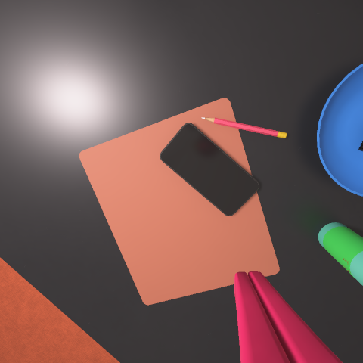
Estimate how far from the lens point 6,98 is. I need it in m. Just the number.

0.362

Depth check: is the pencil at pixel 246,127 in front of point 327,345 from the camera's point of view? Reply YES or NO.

YES

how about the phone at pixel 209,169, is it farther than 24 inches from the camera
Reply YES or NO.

NO

